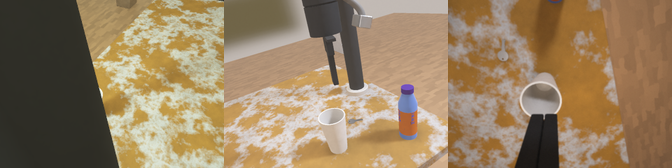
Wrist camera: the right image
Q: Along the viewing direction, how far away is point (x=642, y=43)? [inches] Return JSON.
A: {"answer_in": 37.9}
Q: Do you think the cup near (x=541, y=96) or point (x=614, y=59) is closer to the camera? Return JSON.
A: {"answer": "cup near (x=541, y=96)"}
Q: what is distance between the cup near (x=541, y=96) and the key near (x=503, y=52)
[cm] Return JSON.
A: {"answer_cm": 13.0}
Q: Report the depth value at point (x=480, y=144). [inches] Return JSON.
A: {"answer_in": 14.7}
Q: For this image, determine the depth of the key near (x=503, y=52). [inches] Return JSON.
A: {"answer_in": 11.7}
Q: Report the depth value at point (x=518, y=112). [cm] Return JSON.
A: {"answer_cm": 34.9}
